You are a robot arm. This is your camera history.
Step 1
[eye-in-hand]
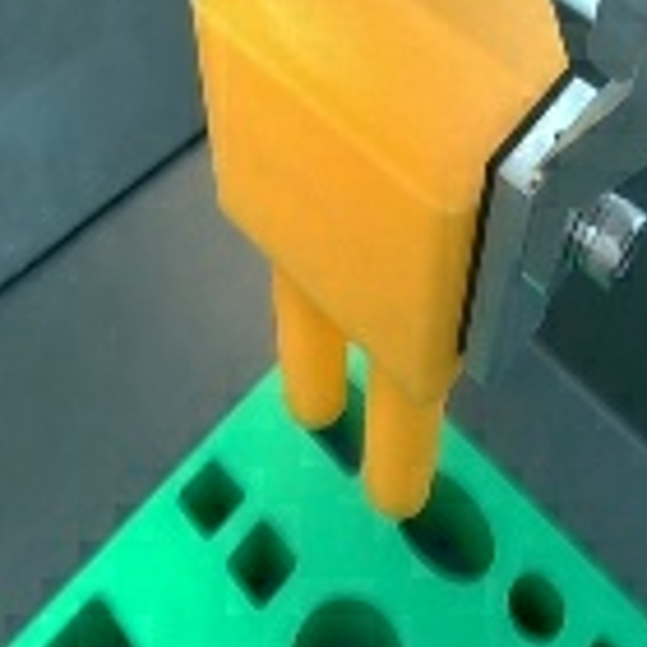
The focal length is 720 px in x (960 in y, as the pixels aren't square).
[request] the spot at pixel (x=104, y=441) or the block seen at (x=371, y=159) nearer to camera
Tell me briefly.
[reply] Should be the block seen at (x=371, y=159).
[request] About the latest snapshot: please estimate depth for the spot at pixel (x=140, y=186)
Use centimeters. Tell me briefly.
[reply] 56.2 centimeters or so.
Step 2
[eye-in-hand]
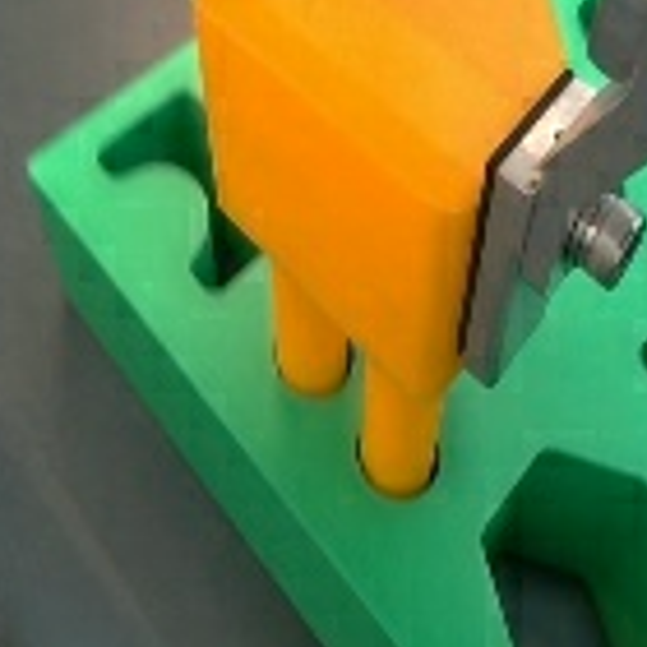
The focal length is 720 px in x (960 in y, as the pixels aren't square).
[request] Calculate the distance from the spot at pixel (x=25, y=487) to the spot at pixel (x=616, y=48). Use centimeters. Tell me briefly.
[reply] My estimate is 21.5 centimeters.
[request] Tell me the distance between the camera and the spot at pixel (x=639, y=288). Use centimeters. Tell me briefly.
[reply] Around 22.4 centimeters.
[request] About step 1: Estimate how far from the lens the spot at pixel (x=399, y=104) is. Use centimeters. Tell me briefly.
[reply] Somewhere near 11.9 centimeters.
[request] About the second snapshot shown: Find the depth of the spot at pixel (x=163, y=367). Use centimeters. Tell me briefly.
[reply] 21.8 centimeters.
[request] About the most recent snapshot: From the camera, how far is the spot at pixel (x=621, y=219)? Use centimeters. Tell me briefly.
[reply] 11.0 centimeters.
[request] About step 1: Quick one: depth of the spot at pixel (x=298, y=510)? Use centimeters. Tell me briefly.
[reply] The spot at pixel (x=298, y=510) sits about 36.6 centimeters away.
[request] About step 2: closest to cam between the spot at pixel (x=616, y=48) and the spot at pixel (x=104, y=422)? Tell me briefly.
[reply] The spot at pixel (x=616, y=48) is closer.
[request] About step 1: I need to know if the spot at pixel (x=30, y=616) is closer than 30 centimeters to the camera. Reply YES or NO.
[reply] NO
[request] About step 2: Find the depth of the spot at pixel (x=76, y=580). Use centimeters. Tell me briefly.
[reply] It's roughly 22.9 centimeters from the lens.
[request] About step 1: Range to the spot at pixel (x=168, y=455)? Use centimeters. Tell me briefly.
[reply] 44.4 centimeters or so.
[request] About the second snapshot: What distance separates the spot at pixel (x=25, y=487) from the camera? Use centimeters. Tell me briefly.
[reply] Around 24.3 centimeters.
